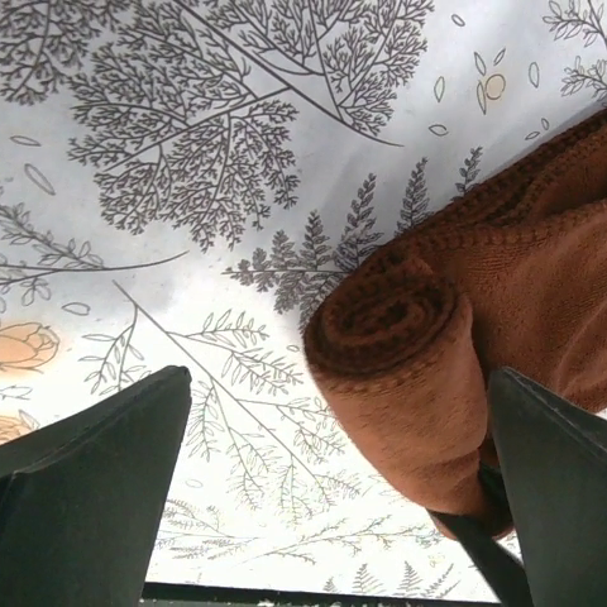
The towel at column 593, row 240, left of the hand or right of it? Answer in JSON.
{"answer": "right"}
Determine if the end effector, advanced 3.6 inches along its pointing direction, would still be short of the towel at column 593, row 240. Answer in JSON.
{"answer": false}
